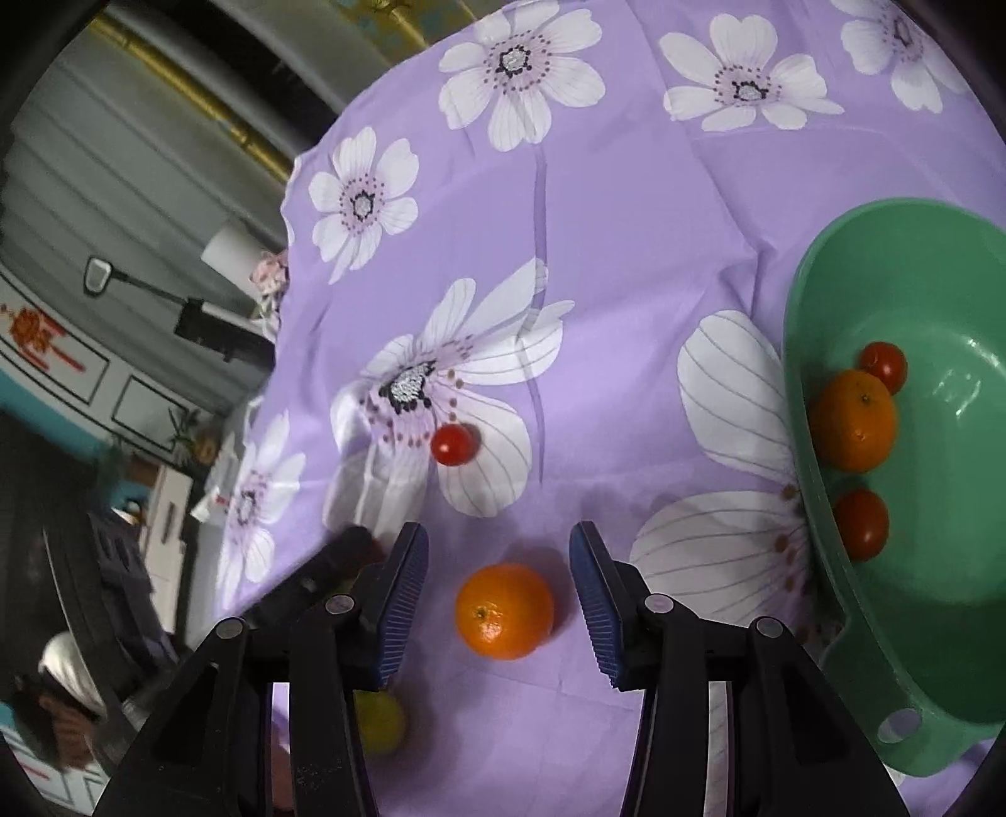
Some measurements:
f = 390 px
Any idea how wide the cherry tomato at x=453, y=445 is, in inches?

About 1.2 in across.

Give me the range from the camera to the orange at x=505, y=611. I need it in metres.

Roughly 0.144 m from the viewpoint.

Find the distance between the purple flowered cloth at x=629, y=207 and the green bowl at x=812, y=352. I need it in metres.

I get 0.209 m.

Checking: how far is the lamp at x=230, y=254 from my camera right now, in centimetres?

It's 85.3 cm away.

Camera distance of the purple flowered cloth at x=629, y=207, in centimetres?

Depth: 25.8 cm.

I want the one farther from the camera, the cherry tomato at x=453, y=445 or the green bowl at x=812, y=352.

My answer is the cherry tomato.

